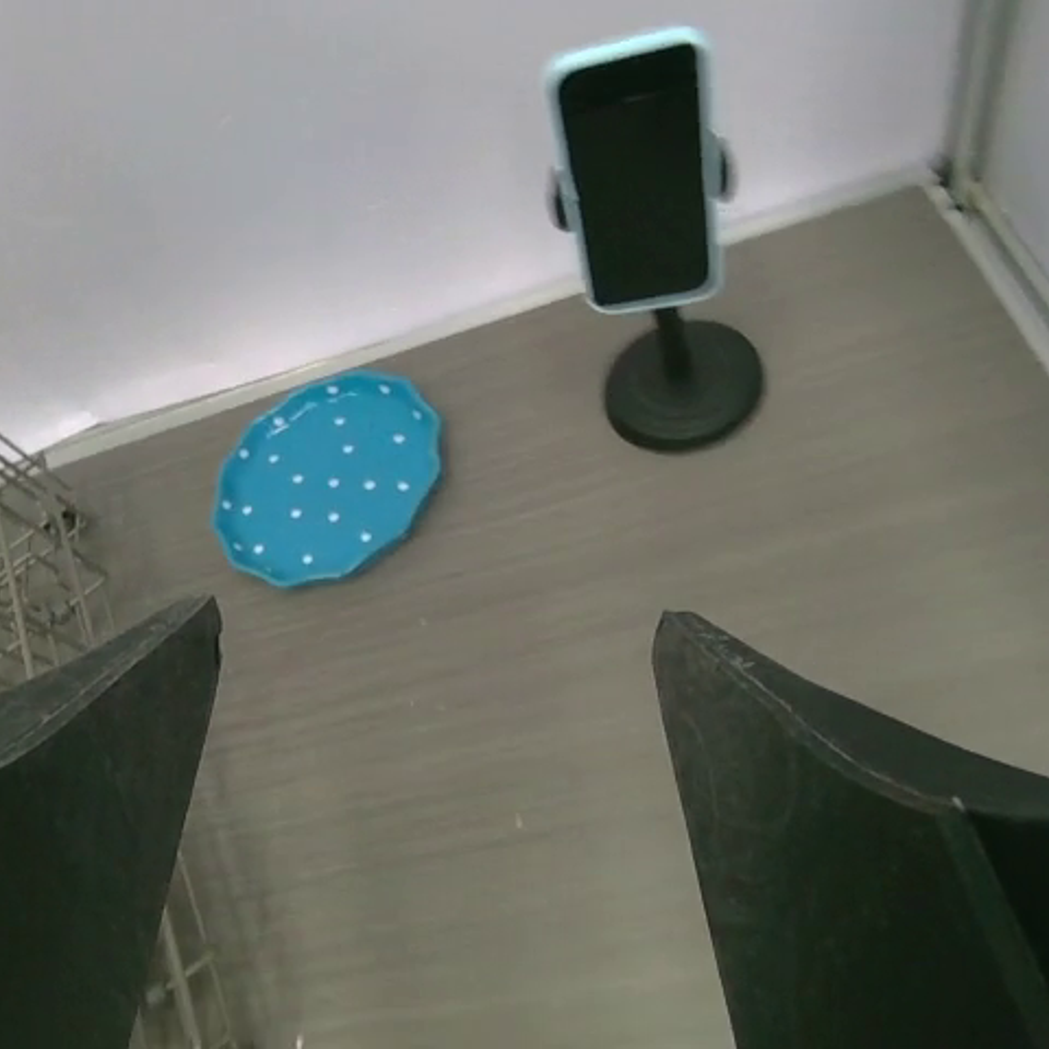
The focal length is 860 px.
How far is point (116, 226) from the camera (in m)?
0.663
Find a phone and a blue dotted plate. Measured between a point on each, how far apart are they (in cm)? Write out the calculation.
Phone: pixel (637, 147), depth ≈ 41.5 cm
Blue dotted plate: pixel (326, 481), depth ≈ 68.0 cm
Gap across the image ≈ 24.1 cm
Depth gap = 68.0 - 41.5 = 26.5 cm
Straight-line distance = √(gap across the image² + depth gap²) = √(24.1² + 26.5²) = 35.8 cm
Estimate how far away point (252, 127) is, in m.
0.608
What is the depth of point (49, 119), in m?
0.589
